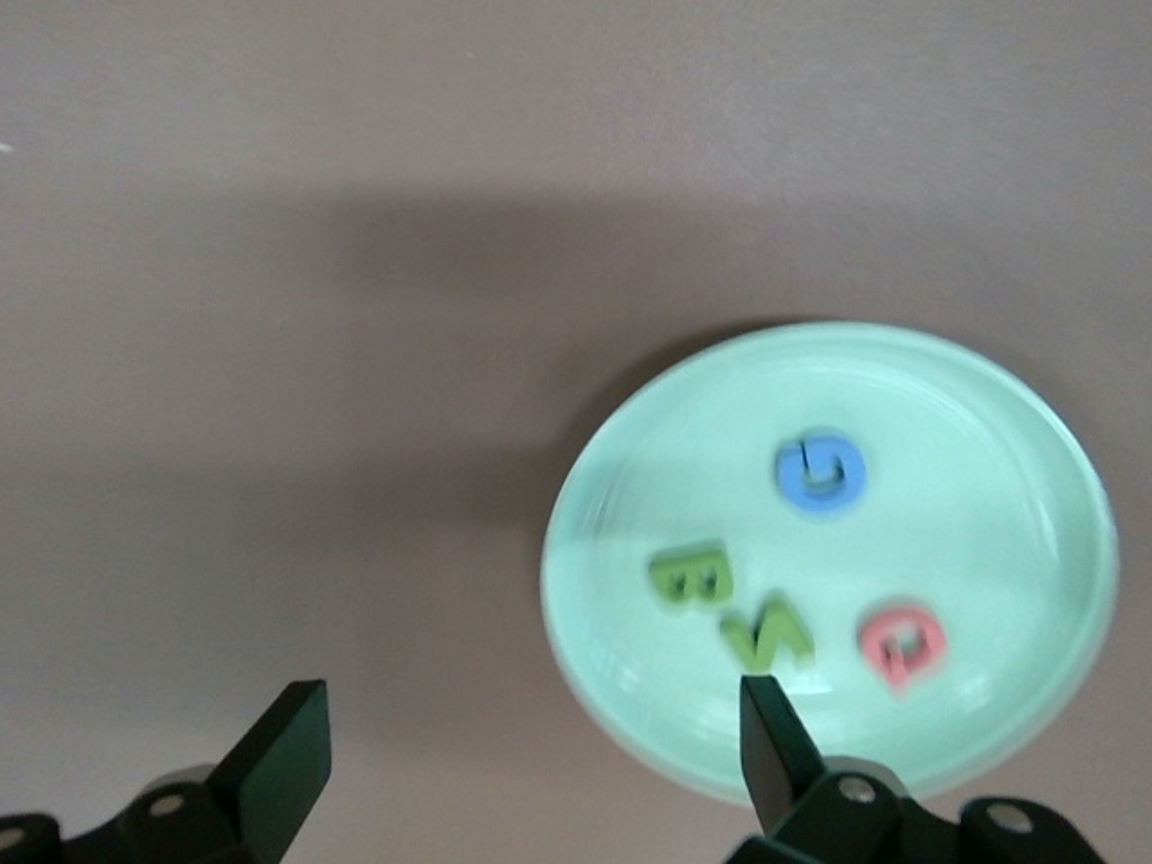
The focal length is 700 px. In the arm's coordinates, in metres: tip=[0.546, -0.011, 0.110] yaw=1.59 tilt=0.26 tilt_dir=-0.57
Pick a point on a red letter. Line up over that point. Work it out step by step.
Red letter: pixel (900, 645)
Spot straight below the gripper: (587, 505)
Error right in the image ≈ 0.124 m
Error up in the image ≈ -0.060 m
Image right, in the arm's axes = (cos(yaw), sin(yaw)) = (cos(1.59), sin(1.59)) = (-0.019, 1.000)
Image up, in the arm's axes = (-sin(yaw), cos(yaw)) = (-1.000, -0.019)
Move = error right × image right + error up × image up = 0.124 × (-0.019, 1.000) + (-0.060) × (-1.000, -0.019) = (0.058, 0.125) m
Target = tip + move = (0.546, -0.011) + (0.058, 0.125) = (0.604, 0.114) m
Length of the move = √(0.058² + 0.125²) = 0.138 m
Lined up to begin with (within 0.02 m)? 0.138 ≥ 0.02, so no
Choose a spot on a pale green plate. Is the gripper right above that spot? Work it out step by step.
Pale green plate: pixel (1008, 413)
Spot straight below the gripper: (587, 505)
Error right in the image ≈ 0.143 m
Error up in the image ≈ 0.039 m
Image right, in the arm's axes = (cos(yaw), sin(yaw)) = (cos(1.59), sin(1.59)) = (-0.019, 1.000)
Image up, in the arm's axes = (-sin(yaw), cos(yaw)) = (-1.000, -0.019)
Move = error right × image right + error up × image up = 0.143 × (-0.019, 1.000) + 0.039 × (-1.000, -0.019) = (-0.042, 0.142) m
Target = tip + move = (0.546, -0.011) + (-0.042, 0.142) = (0.504, 0.131) m
Length of the move = √((-0.042)² + 0.142²) = 0.148 m
Lined up (within 0.02 m)? 0.148 ≥ 0.02, so no
